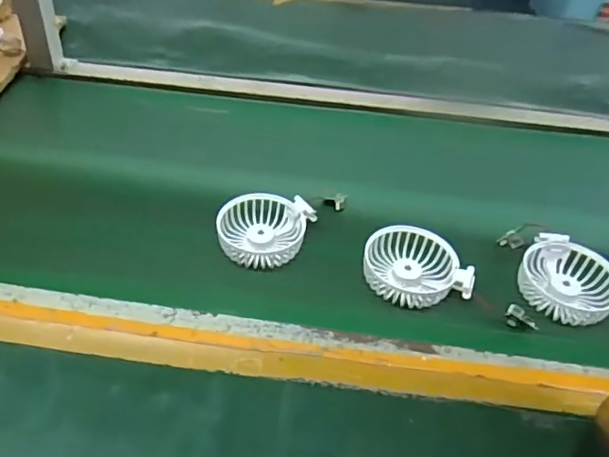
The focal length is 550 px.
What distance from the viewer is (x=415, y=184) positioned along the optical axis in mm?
1234

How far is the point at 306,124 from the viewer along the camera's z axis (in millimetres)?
1213

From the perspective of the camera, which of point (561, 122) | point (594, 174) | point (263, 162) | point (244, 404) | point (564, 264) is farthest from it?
point (263, 162)

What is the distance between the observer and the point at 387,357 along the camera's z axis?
484 mm

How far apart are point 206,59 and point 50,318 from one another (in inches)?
20.74

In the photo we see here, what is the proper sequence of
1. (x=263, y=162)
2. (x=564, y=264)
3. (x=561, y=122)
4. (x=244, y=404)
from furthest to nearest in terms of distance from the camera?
(x=263, y=162)
(x=561, y=122)
(x=564, y=264)
(x=244, y=404)

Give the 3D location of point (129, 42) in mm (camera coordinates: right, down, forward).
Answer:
(-284, -302, 878)

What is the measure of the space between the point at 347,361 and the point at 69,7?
32.54 inches

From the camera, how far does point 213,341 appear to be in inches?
18.93

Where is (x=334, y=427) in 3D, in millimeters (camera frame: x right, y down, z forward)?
(23, 154, 429)

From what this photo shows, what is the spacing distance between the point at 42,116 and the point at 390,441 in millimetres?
657

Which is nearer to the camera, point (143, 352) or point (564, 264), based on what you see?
point (143, 352)

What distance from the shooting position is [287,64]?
35.03 inches

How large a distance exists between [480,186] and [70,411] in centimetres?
94.6

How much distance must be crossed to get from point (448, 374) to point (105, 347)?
294mm

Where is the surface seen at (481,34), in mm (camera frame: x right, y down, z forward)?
(334, -369, 1073)

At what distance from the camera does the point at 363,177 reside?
1.26 meters

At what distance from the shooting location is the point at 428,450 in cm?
43.0

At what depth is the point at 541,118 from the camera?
0.78m

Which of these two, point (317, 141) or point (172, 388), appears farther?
point (317, 141)

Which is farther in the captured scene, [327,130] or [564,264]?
[327,130]

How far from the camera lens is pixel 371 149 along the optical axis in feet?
4.07

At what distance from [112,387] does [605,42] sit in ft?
3.27
